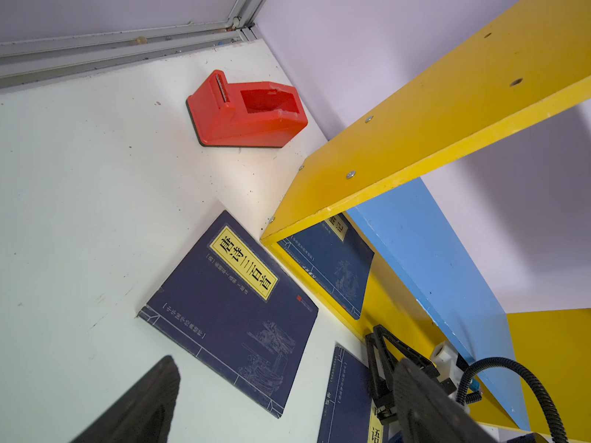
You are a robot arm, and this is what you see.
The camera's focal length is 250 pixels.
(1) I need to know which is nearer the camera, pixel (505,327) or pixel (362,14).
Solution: Pixel (362,14)
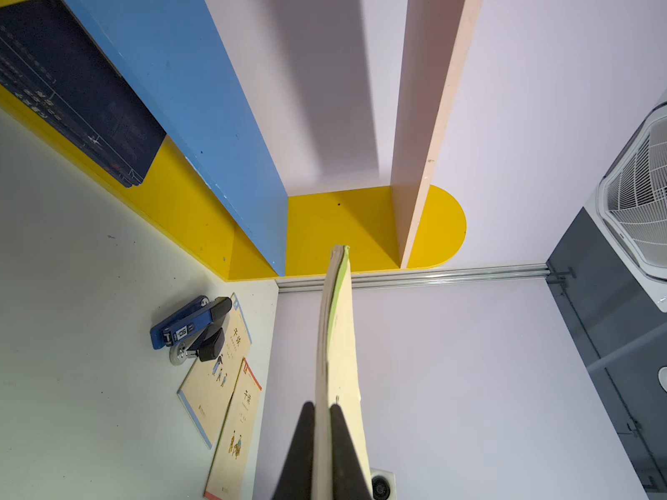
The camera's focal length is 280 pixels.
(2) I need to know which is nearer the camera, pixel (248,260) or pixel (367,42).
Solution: Pixel (367,42)
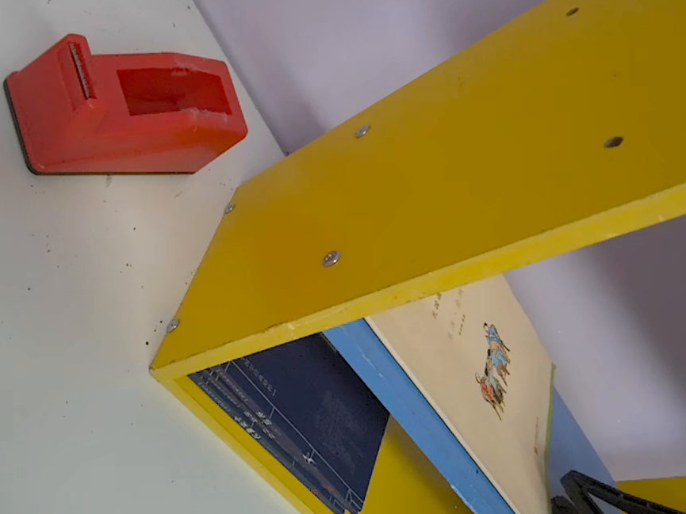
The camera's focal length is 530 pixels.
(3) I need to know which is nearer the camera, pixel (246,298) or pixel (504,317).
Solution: Pixel (246,298)
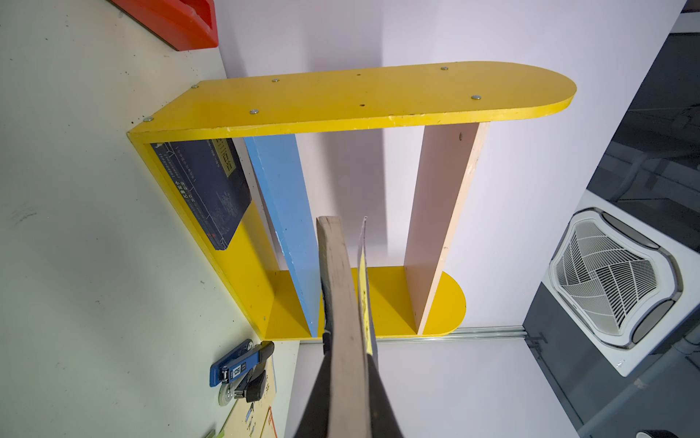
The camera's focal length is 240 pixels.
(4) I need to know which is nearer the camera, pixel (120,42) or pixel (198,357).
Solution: Pixel (120,42)
